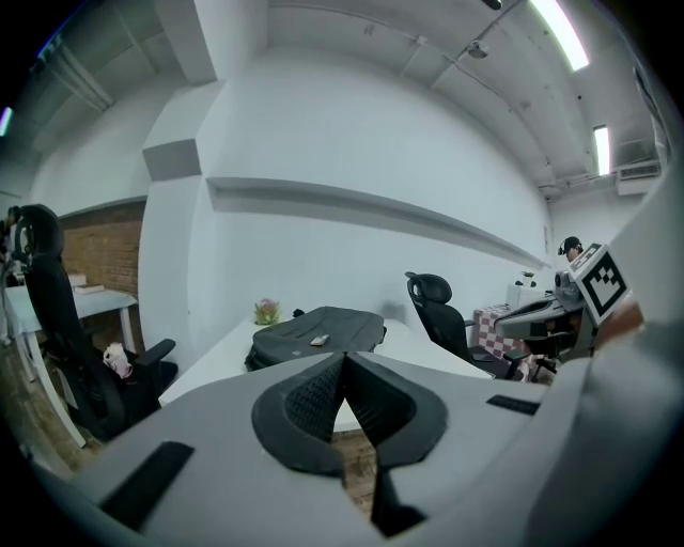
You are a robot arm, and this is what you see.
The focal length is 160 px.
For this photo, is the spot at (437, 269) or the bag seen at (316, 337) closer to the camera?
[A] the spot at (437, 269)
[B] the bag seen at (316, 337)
[B]

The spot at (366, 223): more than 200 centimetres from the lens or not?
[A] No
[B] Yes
[A]

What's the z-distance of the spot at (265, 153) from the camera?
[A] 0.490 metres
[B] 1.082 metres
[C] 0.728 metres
[C]

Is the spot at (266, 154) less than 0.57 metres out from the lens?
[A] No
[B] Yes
[A]

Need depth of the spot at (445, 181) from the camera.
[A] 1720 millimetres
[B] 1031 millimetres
[B]

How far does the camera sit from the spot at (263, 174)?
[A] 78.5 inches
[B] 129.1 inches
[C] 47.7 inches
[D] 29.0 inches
[D]

